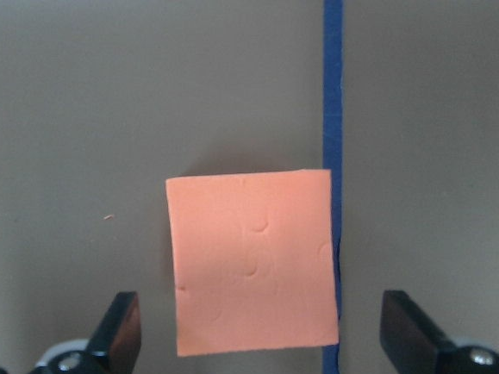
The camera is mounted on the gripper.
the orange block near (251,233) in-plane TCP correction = 0.004 m left, 0.032 m up
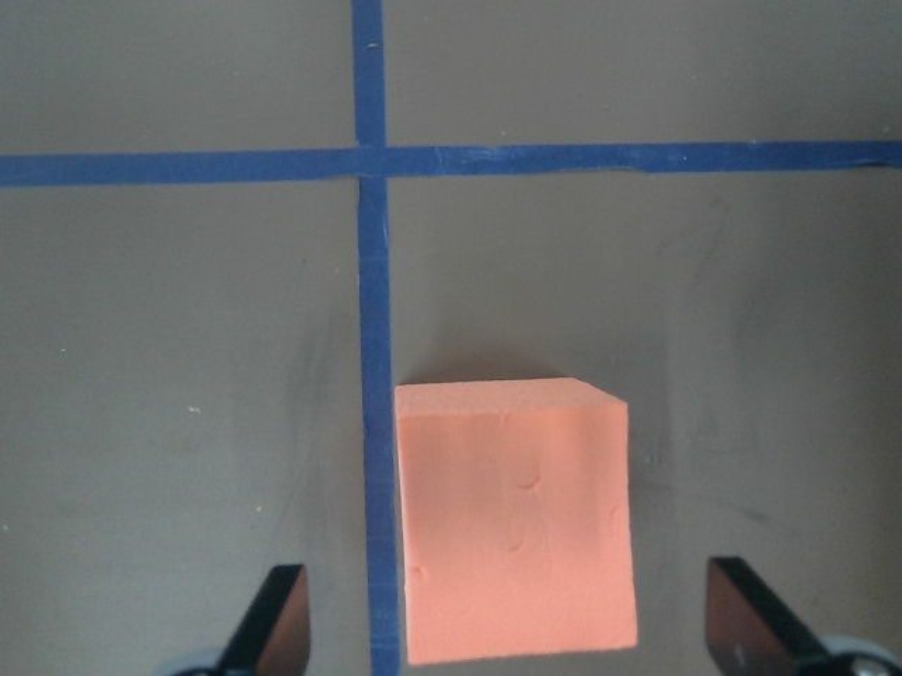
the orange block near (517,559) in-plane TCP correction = 0.004 m right, 0.004 m up
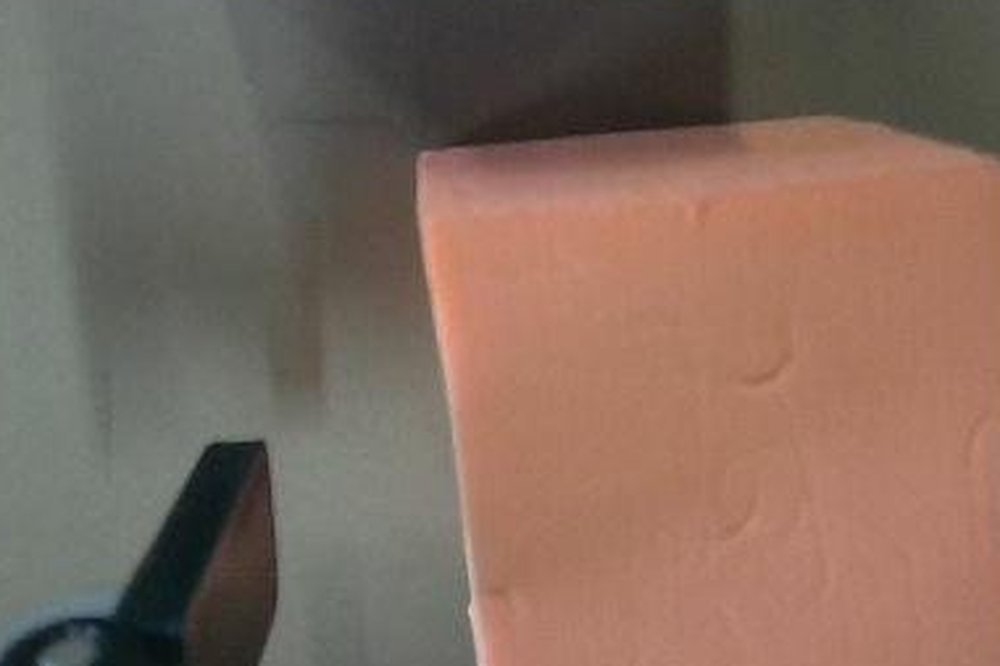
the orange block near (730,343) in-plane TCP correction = 0.009 m right, 0.028 m up
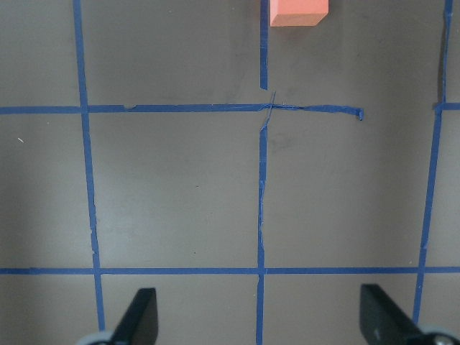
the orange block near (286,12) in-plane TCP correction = 0.047 m right, 0.215 m up
